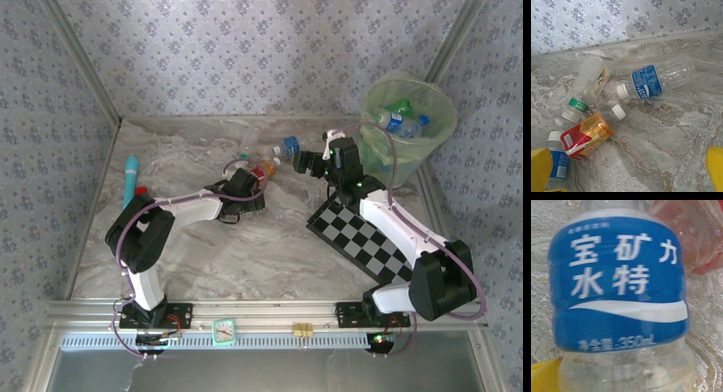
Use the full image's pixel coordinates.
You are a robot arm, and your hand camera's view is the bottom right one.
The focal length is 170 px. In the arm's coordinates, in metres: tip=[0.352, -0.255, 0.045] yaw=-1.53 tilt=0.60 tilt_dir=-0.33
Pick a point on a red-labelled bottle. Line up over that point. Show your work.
Red-labelled bottle: pixel (709, 234)
Going straight down, the gripper lands at: (644, 367)
Error right in the image: about 0.025 m
Error up in the image: about 0.065 m
Image right, in the arm's axes = (cos(yaw), sin(yaw)) = (cos(-1.53), sin(-1.53)) = (0.041, -0.999)
Image up, in the arm's axes = (-sin(yaw), cos(yaw)) = (0.999, 0.041)
Move = error right * image right + error up * image up = 0.025 * (0.041, -0.999) + 0.065 * (0.999, 0.041) = (0.066, -0.022) m
Goal = tip + move = (0.352, -0.255) + (0.066, -0.022) = (0.418, -0.277) m
Length of the move = sqrt(0.066^2 + (-0.022)^2) = 0.070 m
Lined up before the move (within 0.02 m)? 0.070 >= 0.02, so no
